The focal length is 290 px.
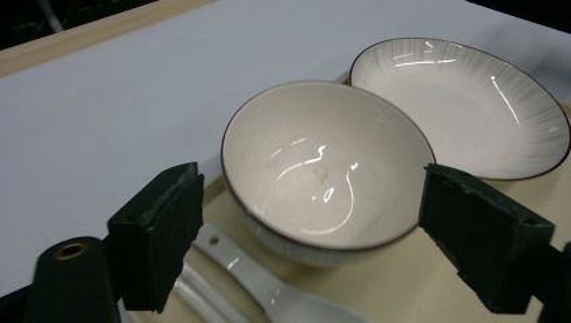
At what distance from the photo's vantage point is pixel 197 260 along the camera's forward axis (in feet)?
0.595

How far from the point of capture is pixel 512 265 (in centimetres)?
6.3

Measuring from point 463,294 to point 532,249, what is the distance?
14.5 centimetres

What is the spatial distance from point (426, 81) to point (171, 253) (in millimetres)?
322

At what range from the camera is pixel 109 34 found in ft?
1.232

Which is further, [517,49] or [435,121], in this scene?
[517,49]

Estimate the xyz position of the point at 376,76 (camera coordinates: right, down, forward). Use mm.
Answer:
(96, -91, 309)

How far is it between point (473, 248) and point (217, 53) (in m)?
0.319

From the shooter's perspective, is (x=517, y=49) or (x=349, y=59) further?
(x=517, y=49)

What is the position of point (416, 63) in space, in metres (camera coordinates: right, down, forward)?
(0.144, -0.107, 0.319)

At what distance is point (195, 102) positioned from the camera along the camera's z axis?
27.2 cm

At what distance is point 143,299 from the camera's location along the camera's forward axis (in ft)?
0.210

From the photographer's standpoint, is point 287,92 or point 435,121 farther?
point 435,121

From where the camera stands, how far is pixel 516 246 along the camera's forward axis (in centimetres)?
6.2

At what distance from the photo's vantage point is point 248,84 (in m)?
0.297

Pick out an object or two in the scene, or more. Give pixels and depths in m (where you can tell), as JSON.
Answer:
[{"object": "plate", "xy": [457, 101], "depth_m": 0.298}, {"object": "bowl", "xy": [323, 167]}, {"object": "spoon", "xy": [263, 283], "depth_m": 0.175}]

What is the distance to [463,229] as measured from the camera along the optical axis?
7.6 centimetres

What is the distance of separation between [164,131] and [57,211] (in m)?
0.095
